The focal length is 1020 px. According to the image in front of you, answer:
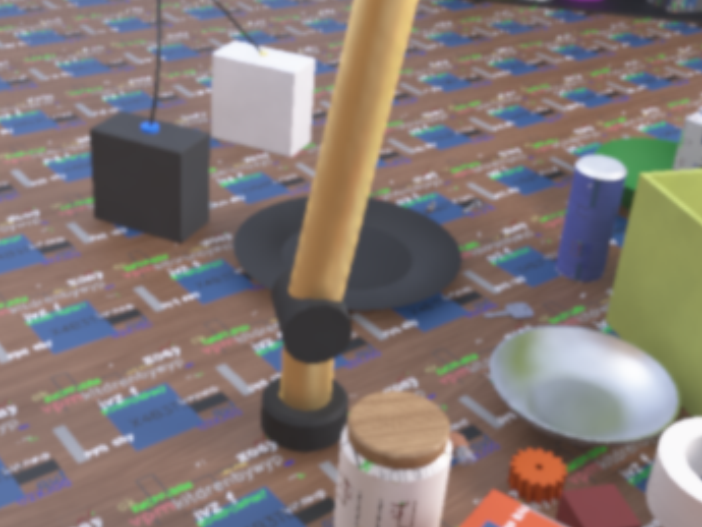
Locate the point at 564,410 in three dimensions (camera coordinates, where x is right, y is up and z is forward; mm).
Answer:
(192, -132, 918)

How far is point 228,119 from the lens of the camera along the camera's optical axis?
1.353 m

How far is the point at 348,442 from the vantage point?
72.2 cm

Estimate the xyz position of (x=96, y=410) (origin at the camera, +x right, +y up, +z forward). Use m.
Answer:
(-0.219, -0.126, 0.877)

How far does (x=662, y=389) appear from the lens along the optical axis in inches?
36.29

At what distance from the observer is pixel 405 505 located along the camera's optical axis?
2.346ft

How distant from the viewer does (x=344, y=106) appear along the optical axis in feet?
2.346

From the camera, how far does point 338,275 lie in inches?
30.79

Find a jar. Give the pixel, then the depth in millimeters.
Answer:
[391,477], 703 millimeters

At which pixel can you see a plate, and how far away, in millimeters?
[383, 257], 1128 millimeters

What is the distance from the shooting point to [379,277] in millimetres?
1090

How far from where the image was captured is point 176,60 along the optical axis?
64.12 inches
